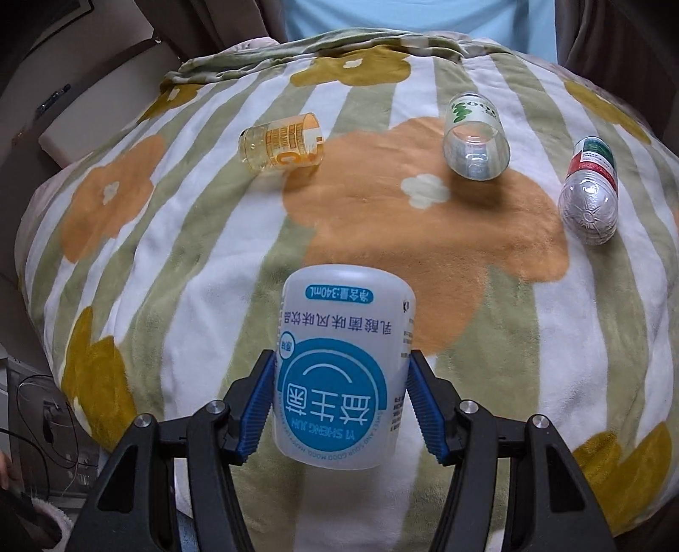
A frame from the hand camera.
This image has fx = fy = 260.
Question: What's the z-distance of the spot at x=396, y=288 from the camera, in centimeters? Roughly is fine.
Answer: Close to 9 centimeters.

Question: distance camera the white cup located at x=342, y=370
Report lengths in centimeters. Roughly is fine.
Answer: 8 centimeters.

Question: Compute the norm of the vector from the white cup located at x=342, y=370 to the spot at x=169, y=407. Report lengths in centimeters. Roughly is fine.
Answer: I get 17 centimeters.

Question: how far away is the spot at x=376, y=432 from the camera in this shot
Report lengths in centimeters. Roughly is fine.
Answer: Around 8 centimeters.

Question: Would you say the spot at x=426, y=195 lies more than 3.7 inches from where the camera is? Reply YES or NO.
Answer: YES

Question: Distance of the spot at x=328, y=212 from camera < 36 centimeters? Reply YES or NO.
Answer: YES

